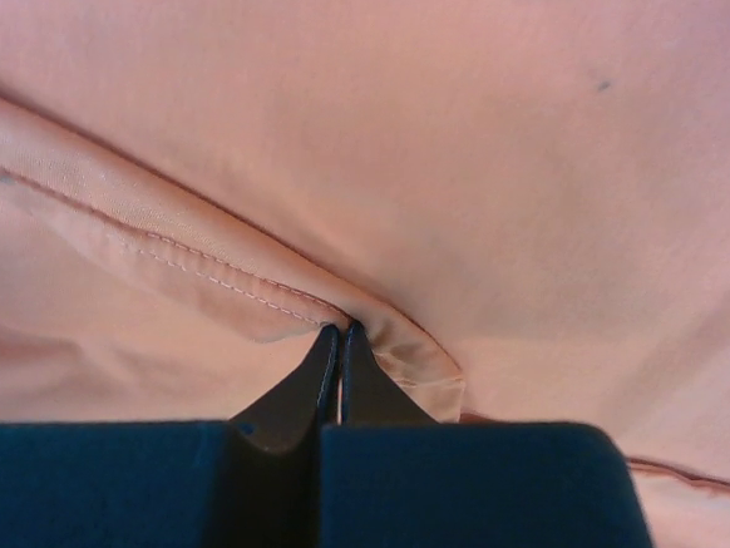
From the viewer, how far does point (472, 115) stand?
10.9 cm

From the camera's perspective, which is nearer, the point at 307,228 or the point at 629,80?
the point at 629,80

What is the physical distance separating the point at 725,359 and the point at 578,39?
0.100m

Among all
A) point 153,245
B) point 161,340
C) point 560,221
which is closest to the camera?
point 560,221

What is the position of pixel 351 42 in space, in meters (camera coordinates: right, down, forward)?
(-0.003, -0.049, 0.104)

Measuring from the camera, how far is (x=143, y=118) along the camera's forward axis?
0.401 feet

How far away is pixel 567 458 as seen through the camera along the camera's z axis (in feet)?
0.105

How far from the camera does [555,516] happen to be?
3.0 centimetres

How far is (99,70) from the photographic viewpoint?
117mm

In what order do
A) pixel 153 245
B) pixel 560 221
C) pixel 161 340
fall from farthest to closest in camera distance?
pixel 161 340 → pixel 153 245 → pixel 560 221

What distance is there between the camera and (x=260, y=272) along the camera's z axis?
143 mm

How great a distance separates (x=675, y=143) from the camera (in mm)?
105

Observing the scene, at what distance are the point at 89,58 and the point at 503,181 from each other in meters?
0.103

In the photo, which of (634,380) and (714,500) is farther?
(714,500)

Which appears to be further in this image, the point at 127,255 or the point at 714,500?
the point at 714,500

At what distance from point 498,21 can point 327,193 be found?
0.055 metres

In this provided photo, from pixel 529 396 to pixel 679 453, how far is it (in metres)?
0.056

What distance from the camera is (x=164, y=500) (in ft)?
0.101

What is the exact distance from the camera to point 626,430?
16.1cm

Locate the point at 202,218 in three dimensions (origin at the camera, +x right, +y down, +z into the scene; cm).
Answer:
(-4.5, -1.5, 13.5)

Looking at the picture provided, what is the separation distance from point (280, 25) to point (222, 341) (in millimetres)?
100

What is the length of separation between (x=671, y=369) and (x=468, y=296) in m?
0.064

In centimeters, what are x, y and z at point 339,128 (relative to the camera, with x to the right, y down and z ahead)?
(-0.6, -3.4, 11.5)
